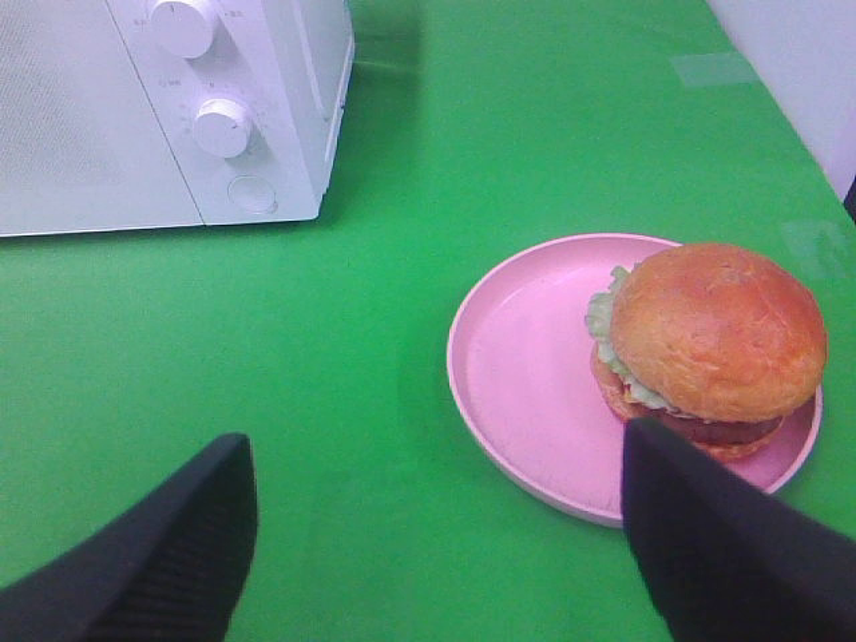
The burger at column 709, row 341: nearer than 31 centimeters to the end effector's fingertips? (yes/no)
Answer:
yes
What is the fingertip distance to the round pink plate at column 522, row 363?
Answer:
31.4 centimeters
